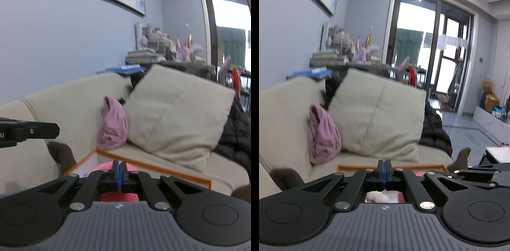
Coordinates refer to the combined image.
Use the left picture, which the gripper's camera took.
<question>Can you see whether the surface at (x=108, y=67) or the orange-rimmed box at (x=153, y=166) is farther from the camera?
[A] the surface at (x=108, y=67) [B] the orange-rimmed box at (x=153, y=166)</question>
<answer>A</answer>
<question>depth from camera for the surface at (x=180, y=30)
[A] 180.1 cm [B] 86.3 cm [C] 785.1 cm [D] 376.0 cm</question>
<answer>A</answer>
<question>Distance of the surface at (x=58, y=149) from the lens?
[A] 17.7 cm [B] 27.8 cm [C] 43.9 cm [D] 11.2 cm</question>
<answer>C</answer>
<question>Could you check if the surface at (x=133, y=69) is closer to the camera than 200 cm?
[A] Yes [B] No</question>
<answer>A</answer>
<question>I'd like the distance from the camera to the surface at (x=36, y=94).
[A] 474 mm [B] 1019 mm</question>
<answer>A</answer>
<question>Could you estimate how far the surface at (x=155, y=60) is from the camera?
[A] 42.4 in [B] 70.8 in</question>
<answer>A</answer>
